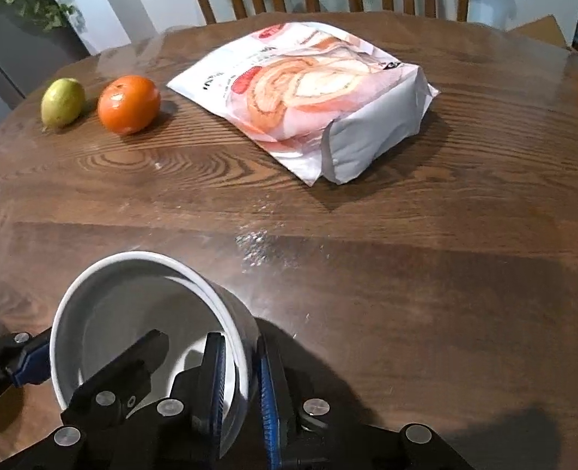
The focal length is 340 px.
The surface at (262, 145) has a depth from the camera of 21.8 cm.
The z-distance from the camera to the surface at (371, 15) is 34.8 cm.
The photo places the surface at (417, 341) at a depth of 16.9 cm.
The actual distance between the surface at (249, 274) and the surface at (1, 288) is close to 24.7 cm.
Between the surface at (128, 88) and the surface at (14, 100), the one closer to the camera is the surface at (128, 88).
